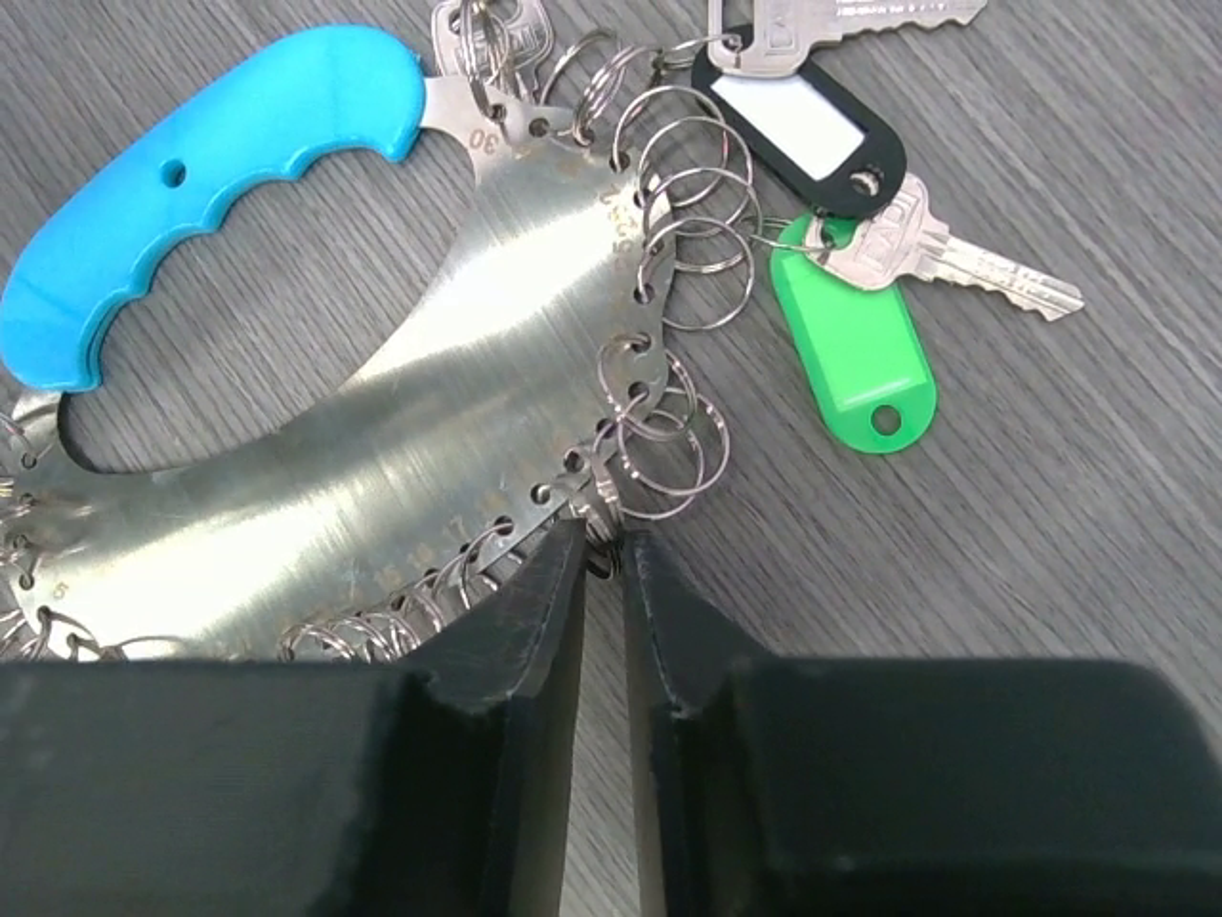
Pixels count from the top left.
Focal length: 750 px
- To crop this photo so the green-tagged key located at (854, 335) is cut out but the blue segment located at (333, 86) stays in, which side should be trimmed: right or left?
1: right 2: left
- 1
- Is the green-tagged key located at (854, 335) less or more of a hazard to an arm working on the left side of the view than to one on the right?
1: less 2: more
- 1
- For the small silver key located at (905, 239) to have a larger x coordinate than the blue segment located at (333, 86), which way must the x-axis increase across the image: right or left?
1: right 2: left
- 1
